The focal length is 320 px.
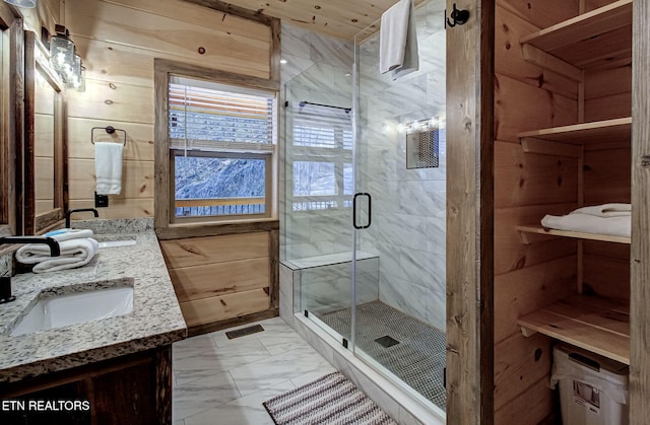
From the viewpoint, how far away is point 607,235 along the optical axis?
1054mm

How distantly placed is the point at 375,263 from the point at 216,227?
1475 millimetres

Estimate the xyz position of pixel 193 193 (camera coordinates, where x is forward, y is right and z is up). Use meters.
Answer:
(2.66, -1.09, 0.16)

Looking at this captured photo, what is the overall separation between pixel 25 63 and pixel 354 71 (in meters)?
2.28

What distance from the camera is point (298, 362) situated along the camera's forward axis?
86.8 inches

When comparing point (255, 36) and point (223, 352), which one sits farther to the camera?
point (255, 36)

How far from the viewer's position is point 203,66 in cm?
253

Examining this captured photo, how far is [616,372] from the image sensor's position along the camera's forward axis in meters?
1.19

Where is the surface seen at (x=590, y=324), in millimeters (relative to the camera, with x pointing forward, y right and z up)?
(1238, 1027, -432)

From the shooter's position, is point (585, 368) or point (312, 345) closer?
point (585, 368)

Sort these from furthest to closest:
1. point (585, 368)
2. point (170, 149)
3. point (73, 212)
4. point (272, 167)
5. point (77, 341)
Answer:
point (272, 167) → point (170, 149) → point (73, 212) → point (585, 368) → point (77, 341)

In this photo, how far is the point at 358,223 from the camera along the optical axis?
3.02 meters

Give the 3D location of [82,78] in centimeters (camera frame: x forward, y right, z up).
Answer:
(213, -161, 89)

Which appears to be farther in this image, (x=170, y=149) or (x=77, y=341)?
(x=170, y=149)

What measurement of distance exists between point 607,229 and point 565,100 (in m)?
0.71

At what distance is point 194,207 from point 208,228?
226mm

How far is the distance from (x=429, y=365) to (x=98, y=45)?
308 centimetres

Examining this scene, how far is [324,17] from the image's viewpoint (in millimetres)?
2795

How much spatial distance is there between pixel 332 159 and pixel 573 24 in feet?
7.00

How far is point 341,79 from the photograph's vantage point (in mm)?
2984

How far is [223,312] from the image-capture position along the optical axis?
271 centimetres

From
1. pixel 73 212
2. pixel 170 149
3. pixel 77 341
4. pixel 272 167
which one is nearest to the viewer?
pixel 77 341

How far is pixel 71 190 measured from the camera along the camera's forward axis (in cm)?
214
